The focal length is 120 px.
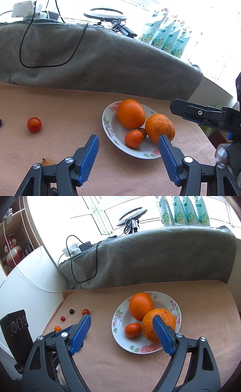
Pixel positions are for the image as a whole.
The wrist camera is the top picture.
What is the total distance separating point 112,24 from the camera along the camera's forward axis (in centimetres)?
42.6

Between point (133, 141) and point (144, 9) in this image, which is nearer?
point (133, 141)

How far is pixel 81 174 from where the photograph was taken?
0.064 m

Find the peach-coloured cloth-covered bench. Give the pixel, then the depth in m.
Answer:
(112, 186), 0.160 m

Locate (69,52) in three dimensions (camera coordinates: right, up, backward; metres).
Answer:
(-0.131, 0.117, -0.264)

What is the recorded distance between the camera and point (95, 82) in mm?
328

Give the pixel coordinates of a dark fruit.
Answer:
(54, 194)

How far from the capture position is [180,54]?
0.538 metres

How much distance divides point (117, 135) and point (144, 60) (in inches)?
8.72

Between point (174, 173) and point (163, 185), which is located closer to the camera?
point (174, 173)

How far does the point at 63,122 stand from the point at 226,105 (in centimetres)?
107.8

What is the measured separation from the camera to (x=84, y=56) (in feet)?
0.916

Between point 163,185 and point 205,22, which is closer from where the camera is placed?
point 163,185

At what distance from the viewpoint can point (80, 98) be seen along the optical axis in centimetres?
32.2

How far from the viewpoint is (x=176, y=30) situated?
469 millimetres

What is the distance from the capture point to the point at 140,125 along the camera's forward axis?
26.7 cm

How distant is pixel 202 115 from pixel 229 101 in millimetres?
959

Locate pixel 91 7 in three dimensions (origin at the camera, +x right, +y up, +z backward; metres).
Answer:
(-0.176, 0.525, -0.528)

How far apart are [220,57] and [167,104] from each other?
1.788 m
